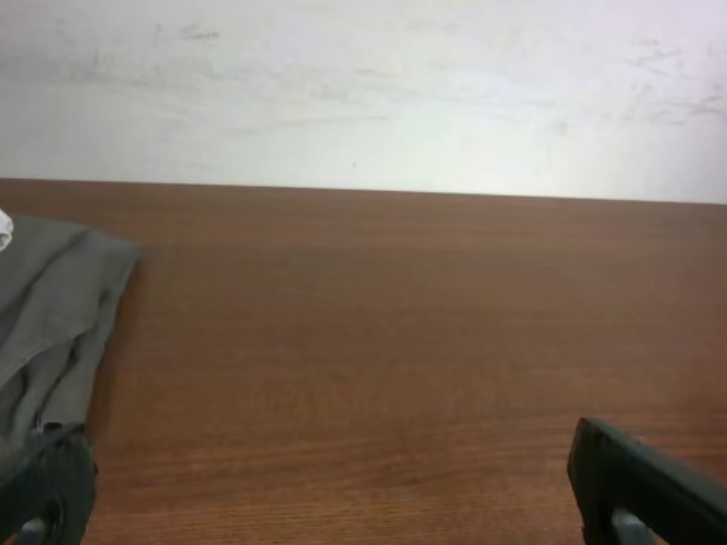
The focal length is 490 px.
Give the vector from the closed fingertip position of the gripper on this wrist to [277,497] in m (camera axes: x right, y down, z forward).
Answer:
(-0.040, 0.088, 0.169)

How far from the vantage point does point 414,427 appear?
12.57 inches

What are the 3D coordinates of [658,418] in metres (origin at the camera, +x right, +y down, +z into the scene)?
(0.208, 0.104, 0.357)

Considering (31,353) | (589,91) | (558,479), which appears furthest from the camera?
(589,91)

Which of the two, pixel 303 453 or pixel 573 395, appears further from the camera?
pixel 573 395

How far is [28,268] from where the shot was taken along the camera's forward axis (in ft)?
1.09

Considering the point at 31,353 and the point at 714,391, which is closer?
the point at 31,353

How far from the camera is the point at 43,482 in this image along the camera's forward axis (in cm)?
7.6

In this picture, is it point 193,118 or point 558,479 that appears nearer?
point 558,479

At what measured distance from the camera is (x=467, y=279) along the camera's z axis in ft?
1.59

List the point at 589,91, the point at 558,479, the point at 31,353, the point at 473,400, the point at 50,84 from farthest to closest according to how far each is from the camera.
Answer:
the point at 589,91, the point at 50,84, the point at 473,400, the point at 558,479, the point at 31,353

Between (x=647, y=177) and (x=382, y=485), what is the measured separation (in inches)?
25.01

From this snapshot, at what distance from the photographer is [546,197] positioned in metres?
0.70

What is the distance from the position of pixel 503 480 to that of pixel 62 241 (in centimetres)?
36.3

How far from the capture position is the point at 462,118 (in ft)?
2.02

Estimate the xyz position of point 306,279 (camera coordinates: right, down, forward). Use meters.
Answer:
(-0.052, 0.006, 0.448)

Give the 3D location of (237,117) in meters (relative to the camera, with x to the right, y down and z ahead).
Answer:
(-0.147, -0.180, 0.562)

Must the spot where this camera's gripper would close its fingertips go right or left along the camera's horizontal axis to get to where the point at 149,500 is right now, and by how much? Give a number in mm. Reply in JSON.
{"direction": "left", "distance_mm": 106}

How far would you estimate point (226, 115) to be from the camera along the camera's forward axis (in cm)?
55.9

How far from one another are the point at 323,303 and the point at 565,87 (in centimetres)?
43.1

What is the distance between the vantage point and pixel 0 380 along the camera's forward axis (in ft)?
0.81

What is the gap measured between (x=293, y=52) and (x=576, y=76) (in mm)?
347

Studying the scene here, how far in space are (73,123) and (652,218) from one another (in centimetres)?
73.4

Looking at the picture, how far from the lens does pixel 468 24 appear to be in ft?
1.83

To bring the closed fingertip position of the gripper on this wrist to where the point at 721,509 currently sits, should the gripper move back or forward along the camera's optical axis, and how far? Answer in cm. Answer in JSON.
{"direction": "back", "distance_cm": 3.2}

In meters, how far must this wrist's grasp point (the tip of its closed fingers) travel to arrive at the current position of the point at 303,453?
0.21
